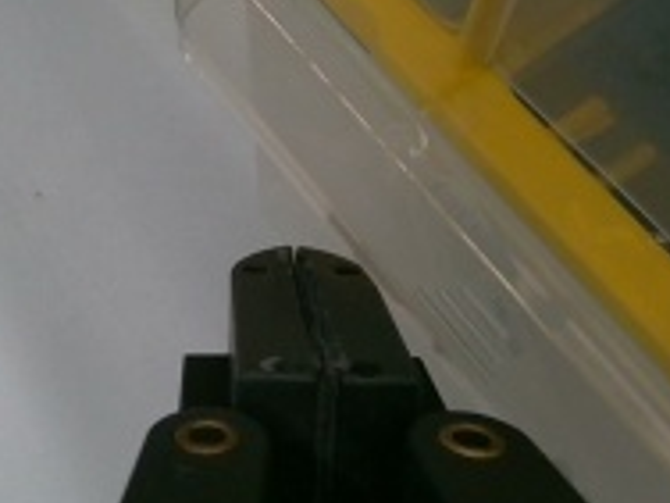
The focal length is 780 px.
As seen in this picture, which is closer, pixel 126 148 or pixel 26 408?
pixel 26 408

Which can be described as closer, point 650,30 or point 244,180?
point 650,30

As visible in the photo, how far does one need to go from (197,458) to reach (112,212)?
138 millimetres

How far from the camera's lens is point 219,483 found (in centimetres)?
6.7

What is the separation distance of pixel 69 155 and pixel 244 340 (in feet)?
0.448

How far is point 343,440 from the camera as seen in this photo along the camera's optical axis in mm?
81

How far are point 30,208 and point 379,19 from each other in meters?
0.102

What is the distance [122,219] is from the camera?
0.644ft

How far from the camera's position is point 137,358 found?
0.598ft

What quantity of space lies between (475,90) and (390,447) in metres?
0.125

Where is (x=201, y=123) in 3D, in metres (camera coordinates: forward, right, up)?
(0.209, -0.037, 0.035)

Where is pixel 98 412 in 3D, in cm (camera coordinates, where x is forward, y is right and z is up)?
(17.6, -5.6, -3.8)

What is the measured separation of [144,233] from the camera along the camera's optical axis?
195mm

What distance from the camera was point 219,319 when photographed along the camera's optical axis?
187 mm

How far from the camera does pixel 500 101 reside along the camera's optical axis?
0.617 feet

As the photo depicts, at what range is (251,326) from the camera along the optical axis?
9.0cm

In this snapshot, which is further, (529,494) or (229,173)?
(229,173)

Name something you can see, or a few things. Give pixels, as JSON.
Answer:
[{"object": "clear drawer", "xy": [390, 94]}]
